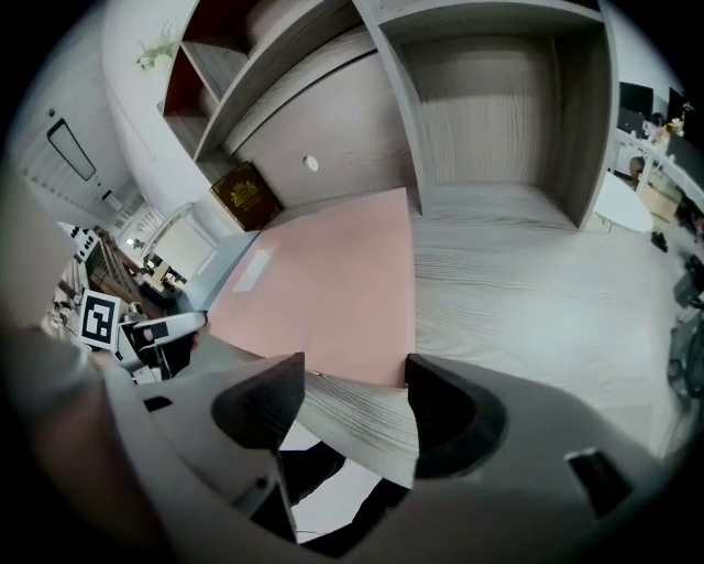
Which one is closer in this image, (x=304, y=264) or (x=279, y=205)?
(x=304, y=264)

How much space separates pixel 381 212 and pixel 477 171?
27.3 centimetres

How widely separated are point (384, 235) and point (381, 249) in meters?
0.016

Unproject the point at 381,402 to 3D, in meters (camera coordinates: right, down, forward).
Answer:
(0.022, 0.110, 0.124)

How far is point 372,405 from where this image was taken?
125 mm

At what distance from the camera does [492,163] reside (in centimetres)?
22.3

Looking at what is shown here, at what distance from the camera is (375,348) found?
9.7 cm

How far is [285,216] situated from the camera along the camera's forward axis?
1.740ft

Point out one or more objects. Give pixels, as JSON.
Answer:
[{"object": "tabletop", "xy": [517, 288]}]

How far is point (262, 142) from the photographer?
374mm

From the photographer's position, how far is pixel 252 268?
19.0 cm

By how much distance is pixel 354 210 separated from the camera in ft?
0.579

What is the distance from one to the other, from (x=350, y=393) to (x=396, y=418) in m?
0.048

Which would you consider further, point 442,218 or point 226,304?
point 442,218

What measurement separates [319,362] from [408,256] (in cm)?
9.8

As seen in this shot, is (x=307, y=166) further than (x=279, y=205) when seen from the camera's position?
No

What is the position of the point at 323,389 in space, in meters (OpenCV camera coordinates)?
(-0.033, 0.116, 0.150)

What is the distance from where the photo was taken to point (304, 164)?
1.330 feet
